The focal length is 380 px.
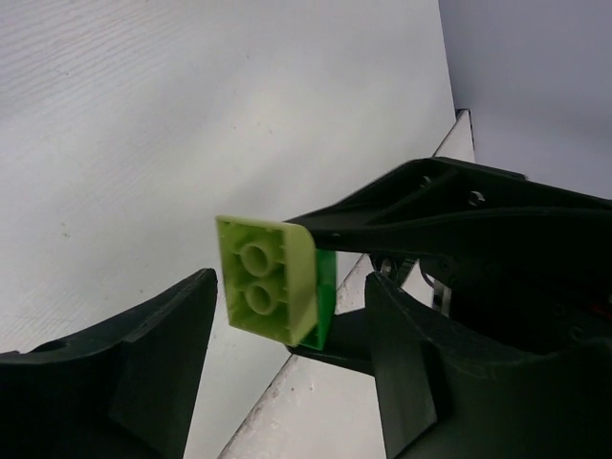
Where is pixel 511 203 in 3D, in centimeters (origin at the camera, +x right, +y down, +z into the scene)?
(7.8, -1.2, 13.9)

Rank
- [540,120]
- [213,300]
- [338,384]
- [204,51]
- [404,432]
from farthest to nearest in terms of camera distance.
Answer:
1. [540,120]
2. [338,384]
3. [204,51]
4. [213,300]
5. [404,432]

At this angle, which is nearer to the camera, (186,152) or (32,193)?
(32,193)

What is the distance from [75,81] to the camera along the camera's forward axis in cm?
22.9

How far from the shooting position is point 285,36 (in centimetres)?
34.8

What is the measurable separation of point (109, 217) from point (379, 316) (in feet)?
0.697

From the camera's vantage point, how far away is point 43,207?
22.6cm

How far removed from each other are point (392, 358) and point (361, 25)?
17.03 inches

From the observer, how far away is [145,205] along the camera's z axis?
0.275 metres

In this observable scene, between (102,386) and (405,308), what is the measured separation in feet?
0.240

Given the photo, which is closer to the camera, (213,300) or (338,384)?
(213,300)

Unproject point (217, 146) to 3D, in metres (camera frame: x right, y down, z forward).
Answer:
(-0.070, -0.074, 0.312)

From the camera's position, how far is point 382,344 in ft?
0.378

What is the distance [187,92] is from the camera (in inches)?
11.21

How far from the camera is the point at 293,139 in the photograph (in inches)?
14.84

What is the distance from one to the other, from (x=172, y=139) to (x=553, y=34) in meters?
0.583

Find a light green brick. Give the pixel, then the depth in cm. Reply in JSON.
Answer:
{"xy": [261, 290], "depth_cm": 13.3}

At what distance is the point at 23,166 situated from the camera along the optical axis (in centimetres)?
21.6
